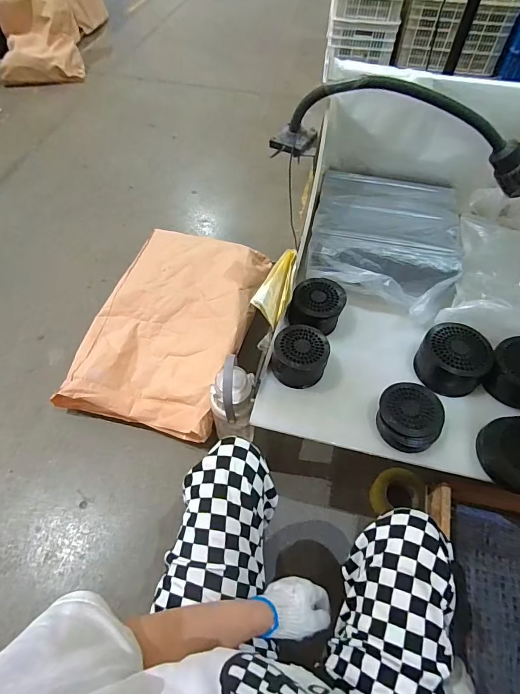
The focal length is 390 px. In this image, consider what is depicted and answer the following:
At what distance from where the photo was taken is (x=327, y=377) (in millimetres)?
724

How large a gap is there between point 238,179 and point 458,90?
105.3 centimetres

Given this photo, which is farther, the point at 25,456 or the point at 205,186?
the point at 205,186

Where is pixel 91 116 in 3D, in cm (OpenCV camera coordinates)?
(-87.0, -119.0, 201.4)

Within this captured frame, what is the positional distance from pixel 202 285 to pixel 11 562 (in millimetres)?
856

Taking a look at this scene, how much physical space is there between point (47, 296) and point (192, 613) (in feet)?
4.022

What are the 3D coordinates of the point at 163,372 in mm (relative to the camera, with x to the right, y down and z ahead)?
(-275, 72, 1108)

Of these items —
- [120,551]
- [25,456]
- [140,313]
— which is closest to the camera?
[120,551]

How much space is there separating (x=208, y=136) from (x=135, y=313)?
43.63 inches

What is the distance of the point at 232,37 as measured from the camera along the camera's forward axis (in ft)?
7.634

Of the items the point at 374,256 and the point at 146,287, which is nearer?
the point at 374,256

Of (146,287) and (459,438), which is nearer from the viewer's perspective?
(459,438)

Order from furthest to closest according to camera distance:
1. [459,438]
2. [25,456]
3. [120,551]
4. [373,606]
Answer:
[25,456], [120,551], [459,438], [373,606]

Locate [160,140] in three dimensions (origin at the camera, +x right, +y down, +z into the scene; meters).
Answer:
(-0.480, -0.991, 1.877)

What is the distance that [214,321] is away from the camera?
115.4 centimetres

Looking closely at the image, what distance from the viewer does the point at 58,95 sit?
213.2 centimetres

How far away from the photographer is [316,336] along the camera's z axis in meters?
0.708

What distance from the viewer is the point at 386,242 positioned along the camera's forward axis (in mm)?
793

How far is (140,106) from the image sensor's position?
2.052 metres

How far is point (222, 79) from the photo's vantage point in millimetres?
2052

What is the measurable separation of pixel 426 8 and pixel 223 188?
4.375ft

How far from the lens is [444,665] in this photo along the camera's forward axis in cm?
47.0

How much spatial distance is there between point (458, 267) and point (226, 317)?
0.624m
